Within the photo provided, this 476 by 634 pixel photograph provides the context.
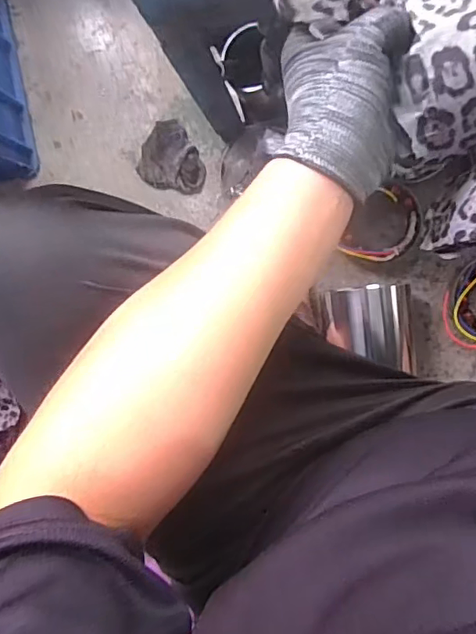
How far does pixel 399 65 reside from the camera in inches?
13.24

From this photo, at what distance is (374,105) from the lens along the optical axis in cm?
30.8

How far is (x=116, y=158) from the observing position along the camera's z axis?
0.814 metres

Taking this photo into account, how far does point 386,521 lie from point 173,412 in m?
0.121

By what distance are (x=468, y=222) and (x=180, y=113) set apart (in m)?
0.550

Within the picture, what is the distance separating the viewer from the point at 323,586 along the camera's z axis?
24.7cm

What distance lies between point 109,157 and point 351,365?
0.548 meters

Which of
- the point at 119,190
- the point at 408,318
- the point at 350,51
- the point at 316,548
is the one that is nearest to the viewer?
the point at 316,548

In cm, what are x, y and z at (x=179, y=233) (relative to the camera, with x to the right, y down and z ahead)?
(-4.2, -6.0, 38.5)

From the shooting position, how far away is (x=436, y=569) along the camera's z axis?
25.8cm

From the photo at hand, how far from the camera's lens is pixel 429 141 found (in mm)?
354

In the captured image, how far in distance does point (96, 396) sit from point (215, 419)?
0.066 metres

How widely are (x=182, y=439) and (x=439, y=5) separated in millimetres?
304

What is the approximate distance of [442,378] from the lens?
76.6 centimetres

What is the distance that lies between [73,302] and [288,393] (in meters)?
0.180

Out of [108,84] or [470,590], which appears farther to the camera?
[108,84]

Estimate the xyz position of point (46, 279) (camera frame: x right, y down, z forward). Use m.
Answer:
(-0.122, -0.024, 0.346)

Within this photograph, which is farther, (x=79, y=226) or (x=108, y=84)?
(x=108, y=84)

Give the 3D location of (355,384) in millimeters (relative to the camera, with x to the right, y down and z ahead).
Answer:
(99, 57, 445)

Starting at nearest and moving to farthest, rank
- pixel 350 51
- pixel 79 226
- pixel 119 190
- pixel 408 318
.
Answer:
pixel 350 51
pixel 79 226
pixel 408 318
pixel 119 190

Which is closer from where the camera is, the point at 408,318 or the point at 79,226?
the point at 79,226

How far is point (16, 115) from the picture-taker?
814mm

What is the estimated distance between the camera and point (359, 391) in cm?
44.5
